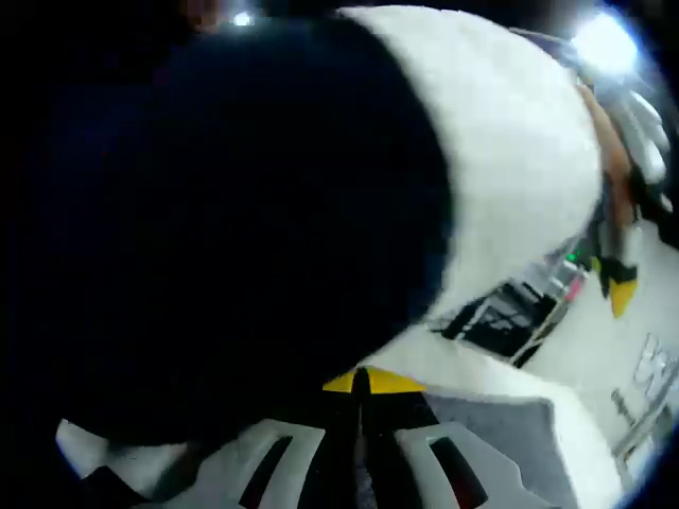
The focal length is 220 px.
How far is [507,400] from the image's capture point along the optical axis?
204mm

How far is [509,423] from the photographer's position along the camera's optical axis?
158 millimetres

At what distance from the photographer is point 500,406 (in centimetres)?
18.4

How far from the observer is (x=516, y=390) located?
242mm

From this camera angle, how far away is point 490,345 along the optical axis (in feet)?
6.117

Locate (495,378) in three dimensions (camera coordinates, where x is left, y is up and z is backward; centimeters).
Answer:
(-20.8, -16.8, -25.0)

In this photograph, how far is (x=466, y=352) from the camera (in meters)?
0.279

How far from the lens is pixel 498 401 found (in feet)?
0.638

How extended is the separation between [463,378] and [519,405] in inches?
4.94

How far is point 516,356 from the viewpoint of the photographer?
184.3cm

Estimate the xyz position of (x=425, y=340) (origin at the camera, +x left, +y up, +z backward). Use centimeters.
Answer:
(-8.7, -9.4, -25.0)

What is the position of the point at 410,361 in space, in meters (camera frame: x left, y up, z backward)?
(-0.054, -0.094, -0.197)

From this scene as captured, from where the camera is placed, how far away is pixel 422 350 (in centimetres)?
22.5
